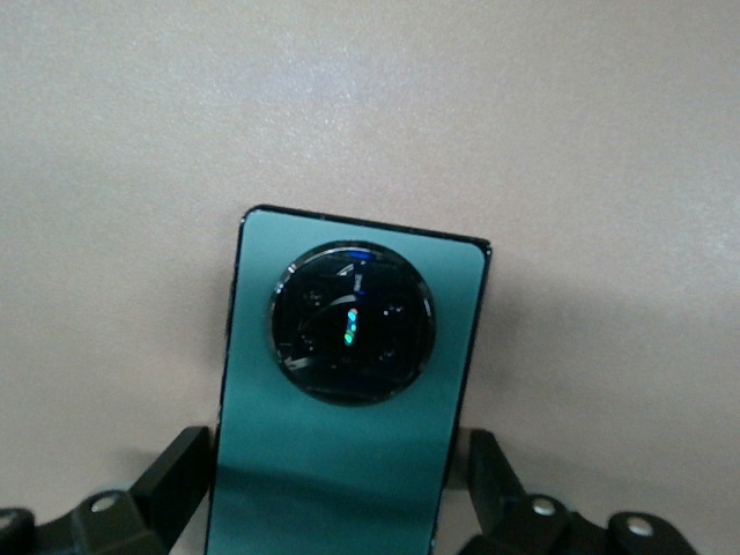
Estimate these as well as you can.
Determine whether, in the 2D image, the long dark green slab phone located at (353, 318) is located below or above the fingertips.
Above.
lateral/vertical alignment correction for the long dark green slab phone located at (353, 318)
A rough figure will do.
0 in to the right / 2 in up.
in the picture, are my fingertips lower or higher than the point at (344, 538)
Higher.
